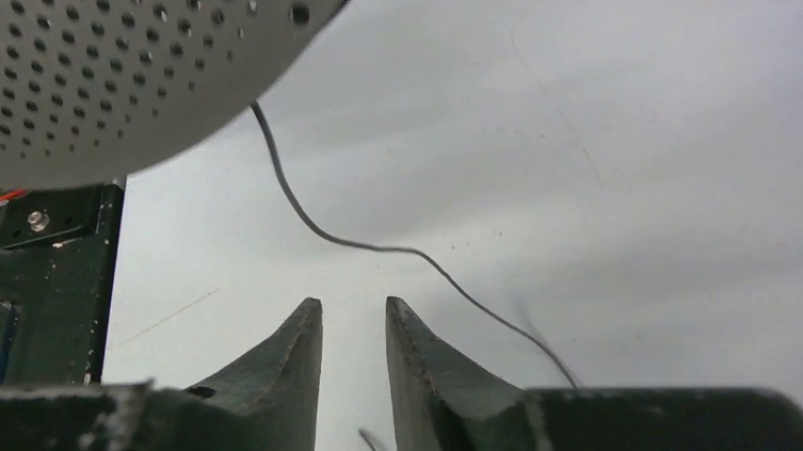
Please check if the fingers are aligned to the grey perforated reel within 5 centimetres.
no
If I'm looking through this camera, how far away is the grey perforated reel?
9.2 centimetres
